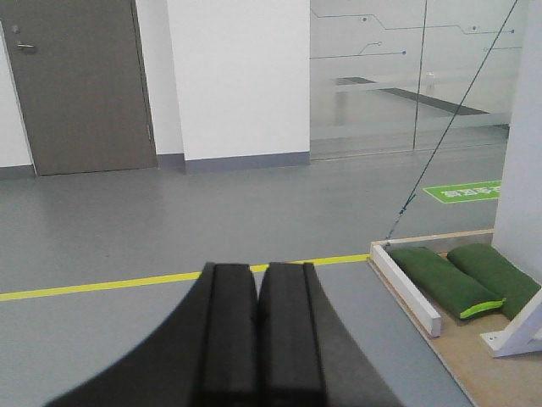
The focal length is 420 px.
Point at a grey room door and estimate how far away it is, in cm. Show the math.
Position in the image: (80, 85)
Endpoints: (17, 92), (144, 74)
Size in the image = sqrt((144 - 17)**2 + (92 - 74)**2) = 128 px
Real size ~ 90.3 cm
Depth = focal length * real size / size in the image = 420 * 90.3 / 128 = 296.3 cm
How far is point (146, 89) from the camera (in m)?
3.14
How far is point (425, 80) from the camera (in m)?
3.28
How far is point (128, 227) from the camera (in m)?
2.31
